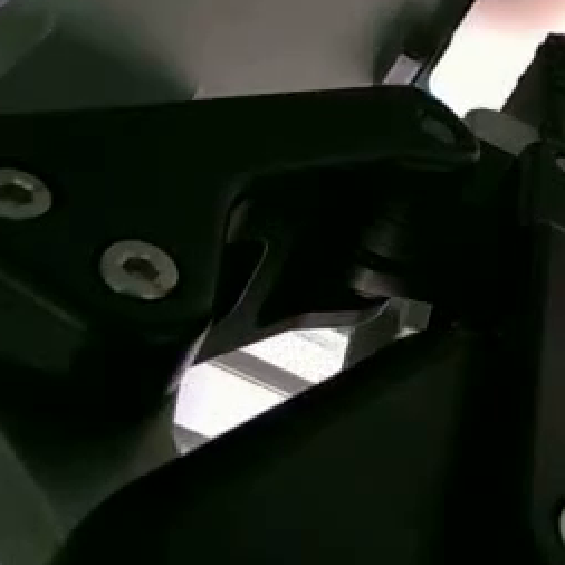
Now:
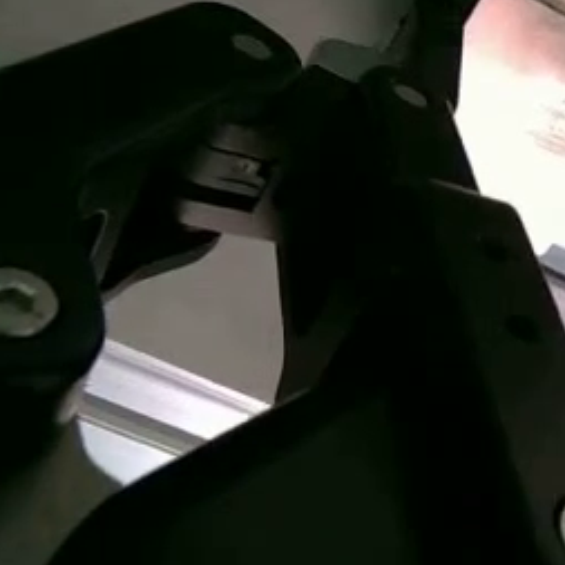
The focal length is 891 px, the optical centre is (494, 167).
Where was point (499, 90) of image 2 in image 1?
[520, 27]
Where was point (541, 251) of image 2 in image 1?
hidden
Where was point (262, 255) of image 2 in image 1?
hidden
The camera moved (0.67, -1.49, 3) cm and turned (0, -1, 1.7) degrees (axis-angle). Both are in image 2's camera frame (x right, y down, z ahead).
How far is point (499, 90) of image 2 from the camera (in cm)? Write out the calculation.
In image 1: (520, 27)
Lens distortion: small
With the camera's turn undone = (520, 27) rotated by (0, 1, -1.7) degrees = (531, 26)
Disparity in y = 26 − 90 = -64 px
Pixels from centre = 26 − 167 = -141 px
Depth = (focal length × move down − pixels from centre × move ahead) / disparity = (891 × (-1.49) − (-141) × 3) / (-64) = (-1327.59 − (-423)) / (-64) = -904.59 / (-64) = 14.1 cm
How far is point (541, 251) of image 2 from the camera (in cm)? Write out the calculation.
In image 1: hidden, so can't triangulate
Depth ≈ 16.0 cm
